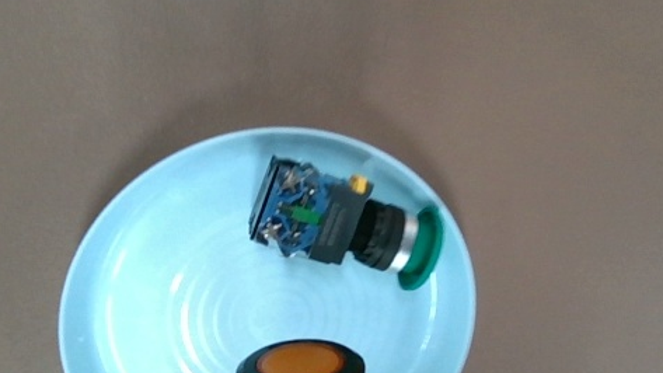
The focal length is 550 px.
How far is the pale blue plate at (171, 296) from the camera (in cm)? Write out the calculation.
True size ≈ 17.9 cm
Opposite edges: (61, 317), (472, 276)
Size in the image = √((472 − 61)² + (317 − 276)²) = 413 px
Distance = focal length × true size ÷ size in the image = 550 × 17.9 ÷ 413 = 23.8 cm
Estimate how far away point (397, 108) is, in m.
0.241
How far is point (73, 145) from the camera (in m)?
0.218
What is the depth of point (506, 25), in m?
0.239
